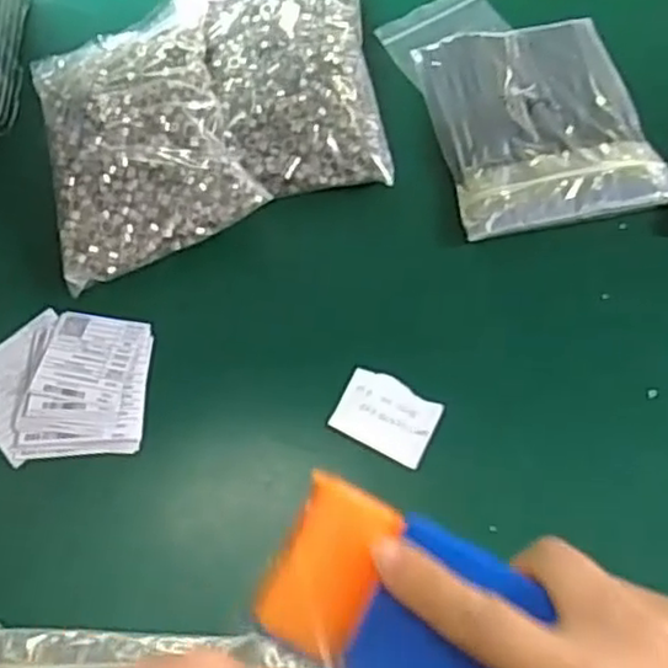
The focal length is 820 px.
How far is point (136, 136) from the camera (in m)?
0.581
